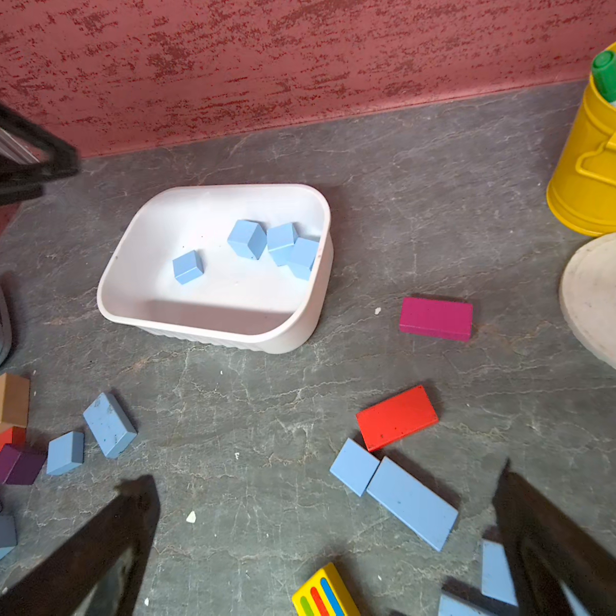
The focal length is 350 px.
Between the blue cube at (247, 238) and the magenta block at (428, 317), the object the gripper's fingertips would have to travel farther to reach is the blue cube.
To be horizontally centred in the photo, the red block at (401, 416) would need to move left.
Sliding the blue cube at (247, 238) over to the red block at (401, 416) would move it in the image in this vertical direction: down.
